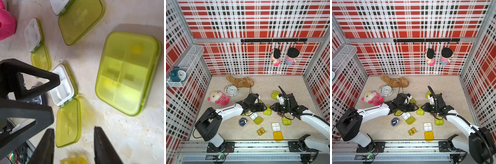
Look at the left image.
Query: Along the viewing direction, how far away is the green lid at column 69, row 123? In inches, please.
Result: 9 in
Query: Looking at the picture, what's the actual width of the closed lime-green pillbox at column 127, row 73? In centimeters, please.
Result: 7 cm
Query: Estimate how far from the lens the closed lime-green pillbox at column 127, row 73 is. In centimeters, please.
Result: 17 cm
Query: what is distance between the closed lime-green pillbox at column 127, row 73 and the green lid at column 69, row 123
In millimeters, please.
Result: 135 mm
